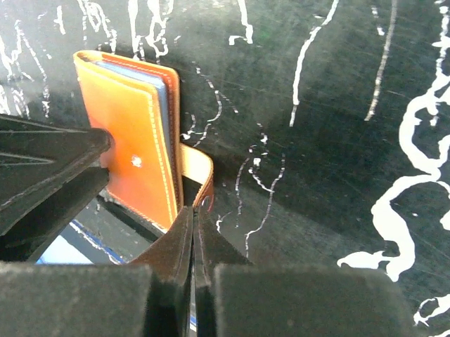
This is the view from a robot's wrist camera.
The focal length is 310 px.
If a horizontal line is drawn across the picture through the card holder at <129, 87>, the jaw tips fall below it.
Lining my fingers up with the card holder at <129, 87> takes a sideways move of 3.1 cm left.
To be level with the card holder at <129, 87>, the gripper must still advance 4.8 cm.
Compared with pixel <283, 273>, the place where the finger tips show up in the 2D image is higher.
